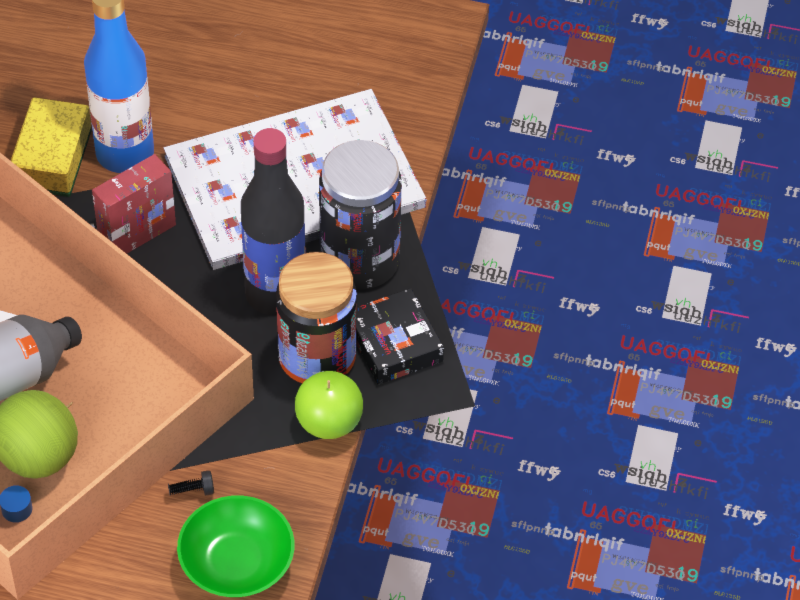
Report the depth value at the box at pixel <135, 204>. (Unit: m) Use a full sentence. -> The estimated depth of the box at pixel <135, 204> from the camera is 2.39 m.
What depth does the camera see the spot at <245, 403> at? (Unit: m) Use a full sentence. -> From the viewpoint of this photo, the spot at <245, 403> is 2.34 m away.
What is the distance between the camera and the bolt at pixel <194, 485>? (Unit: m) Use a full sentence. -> The bolt at pixel <194, 485> sits 2.27 m from the camera.
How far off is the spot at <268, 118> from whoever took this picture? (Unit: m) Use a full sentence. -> The spot at <268, 118> appears at a camera distance of 2.53 m.
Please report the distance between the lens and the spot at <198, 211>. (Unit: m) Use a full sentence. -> The depth of the spot at <198, 211> is 2.46 m.
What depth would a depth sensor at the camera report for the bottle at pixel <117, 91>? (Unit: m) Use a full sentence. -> The camera is separated from the bottle at pixel <117, 91> by 2.40 m.
